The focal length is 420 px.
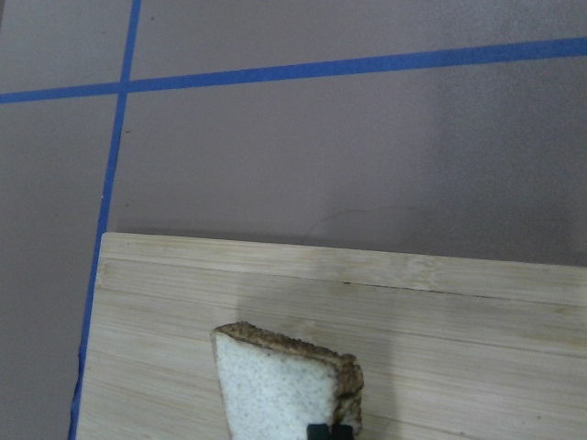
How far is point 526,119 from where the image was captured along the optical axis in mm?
229

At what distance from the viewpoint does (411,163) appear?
0.251 meters

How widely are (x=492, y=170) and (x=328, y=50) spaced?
0.429ft

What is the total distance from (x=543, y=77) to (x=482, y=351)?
0.149 m

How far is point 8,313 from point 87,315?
0.324 ft

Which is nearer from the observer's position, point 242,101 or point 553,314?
point 553,314

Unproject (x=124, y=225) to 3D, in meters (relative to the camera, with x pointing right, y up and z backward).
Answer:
(-0.134, -0.005, -0.334)

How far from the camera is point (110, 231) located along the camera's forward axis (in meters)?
0.339

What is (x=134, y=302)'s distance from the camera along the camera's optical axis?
297 millimetres

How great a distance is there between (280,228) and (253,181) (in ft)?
0.129

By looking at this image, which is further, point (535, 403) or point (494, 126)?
point (494, 126)

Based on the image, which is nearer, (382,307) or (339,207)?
(382,307)

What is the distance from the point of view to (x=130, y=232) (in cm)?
33.1

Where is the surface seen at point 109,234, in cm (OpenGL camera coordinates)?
(-13.8, -1.2, -31.7)

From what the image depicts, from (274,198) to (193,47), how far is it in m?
0.144

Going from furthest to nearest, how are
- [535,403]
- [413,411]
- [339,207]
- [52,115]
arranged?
[52,115], [339,207], [413,411], [535,403]

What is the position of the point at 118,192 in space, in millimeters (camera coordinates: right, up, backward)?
(-142, 21, -341)

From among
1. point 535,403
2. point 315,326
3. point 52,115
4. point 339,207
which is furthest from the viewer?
point 52,115

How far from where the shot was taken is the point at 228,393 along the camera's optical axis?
0.664 ft

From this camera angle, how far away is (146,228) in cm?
32.5

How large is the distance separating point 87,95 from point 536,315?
0.374 metres

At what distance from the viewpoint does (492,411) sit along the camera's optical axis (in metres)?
0.202

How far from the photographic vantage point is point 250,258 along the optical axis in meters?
0.265
